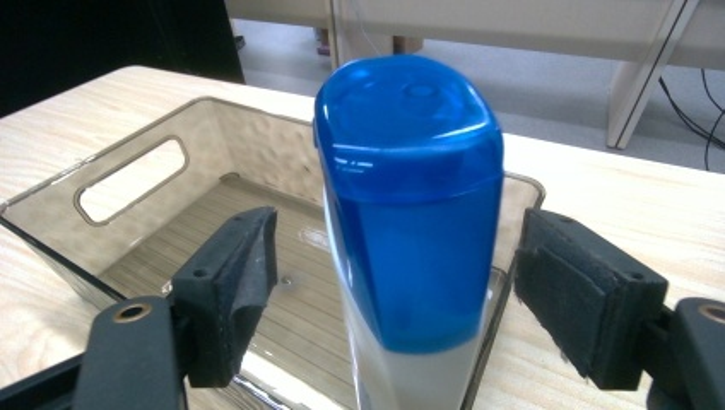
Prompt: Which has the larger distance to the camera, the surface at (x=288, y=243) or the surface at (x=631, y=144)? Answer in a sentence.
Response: I think the surface at (x=631, y=144).

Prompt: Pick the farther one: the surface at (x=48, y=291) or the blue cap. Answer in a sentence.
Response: The surface at (x=48, y=291), it's more distant.

